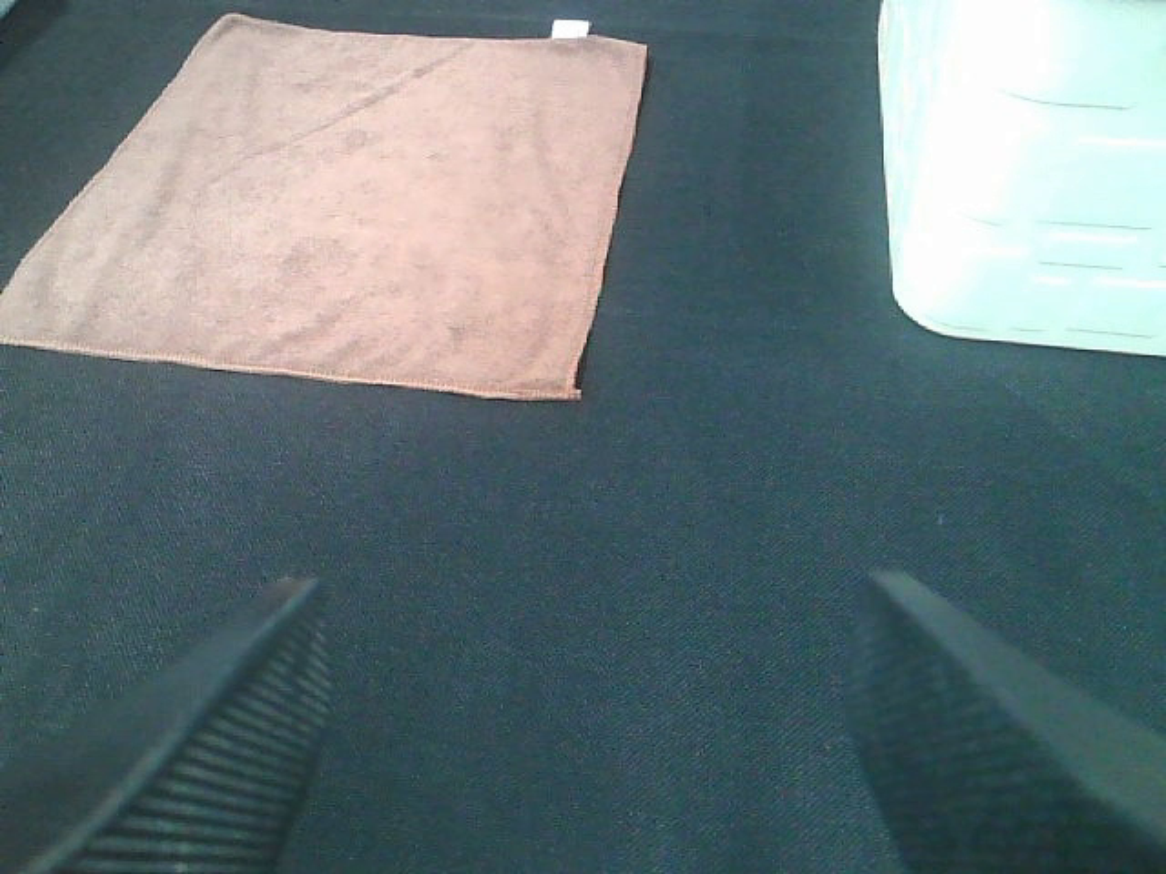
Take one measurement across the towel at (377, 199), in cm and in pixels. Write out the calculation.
Real size ≈ 31.8 cm
Endpoints: (101, 170), (612, 224)
Size in pixels = √((612 - 101)² + (224 - 170)²) = 514 px
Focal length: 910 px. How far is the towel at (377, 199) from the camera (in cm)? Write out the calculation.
Depth = focal length · real size / size in pixels = 910 · 31.8 / 514 = 56.3 cm
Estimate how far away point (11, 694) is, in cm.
36.1
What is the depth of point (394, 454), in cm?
42.8
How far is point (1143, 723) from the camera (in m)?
0.340
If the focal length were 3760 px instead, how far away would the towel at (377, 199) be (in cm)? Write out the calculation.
Depth = focal length · real size / size in pixels = 3760 · 31.8 / 514 = 232.6 cm
